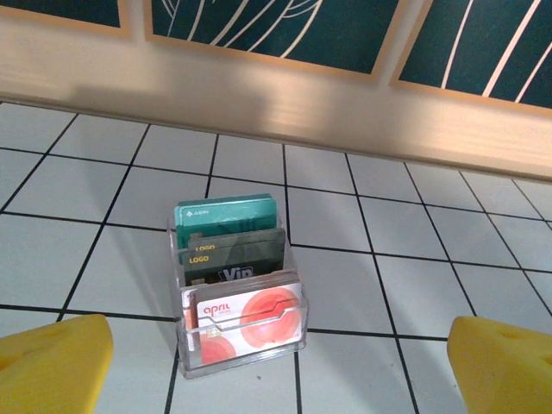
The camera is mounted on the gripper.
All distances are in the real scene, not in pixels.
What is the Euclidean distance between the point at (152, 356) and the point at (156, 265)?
9 cm
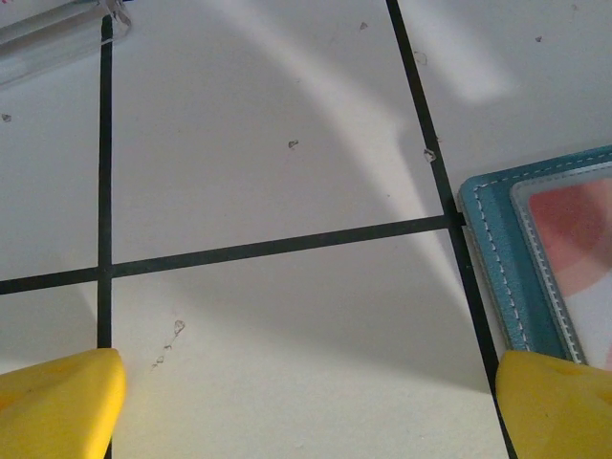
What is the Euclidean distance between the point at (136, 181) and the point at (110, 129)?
2 cm
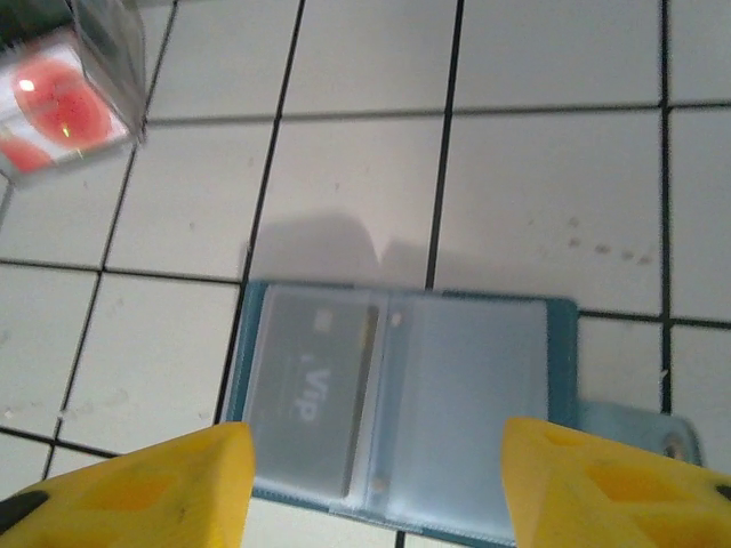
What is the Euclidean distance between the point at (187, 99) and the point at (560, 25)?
22 cm
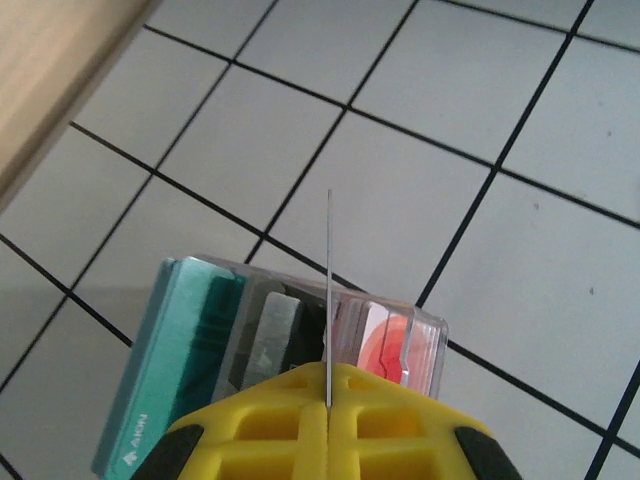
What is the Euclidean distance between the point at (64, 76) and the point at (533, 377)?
40 cm
